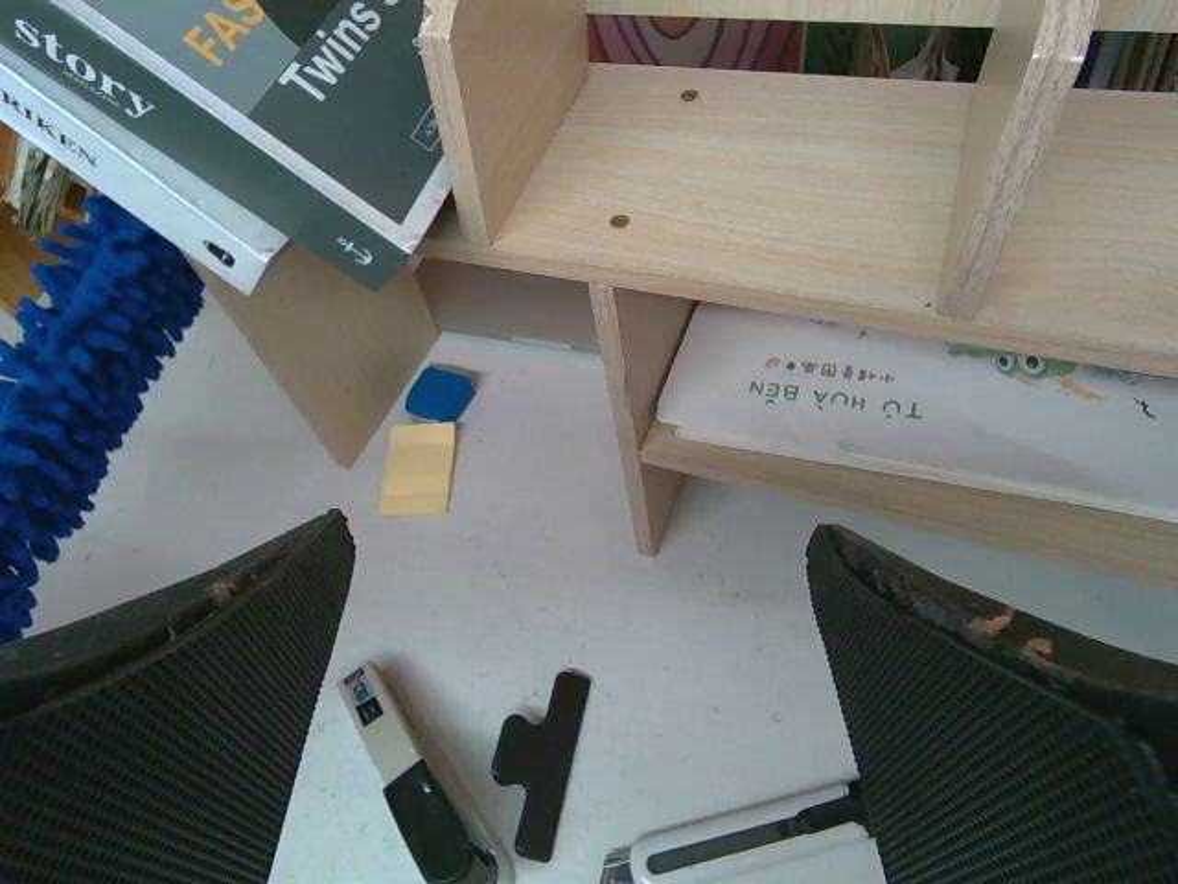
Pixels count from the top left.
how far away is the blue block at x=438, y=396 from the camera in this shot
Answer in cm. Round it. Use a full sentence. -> The camera is separated from the blue block at x=438, y=396 by 58 centimetres.
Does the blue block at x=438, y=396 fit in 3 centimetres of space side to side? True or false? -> False.
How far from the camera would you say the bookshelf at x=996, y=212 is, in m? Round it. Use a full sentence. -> The distance from the camera to the bookshelf at x=996, y=212 is 0.21 metres.
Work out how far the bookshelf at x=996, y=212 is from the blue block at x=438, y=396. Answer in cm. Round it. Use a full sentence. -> From the bookshelf at x=996, y=212 to the blue block at x=438, y=396 it is 44 centimetres.
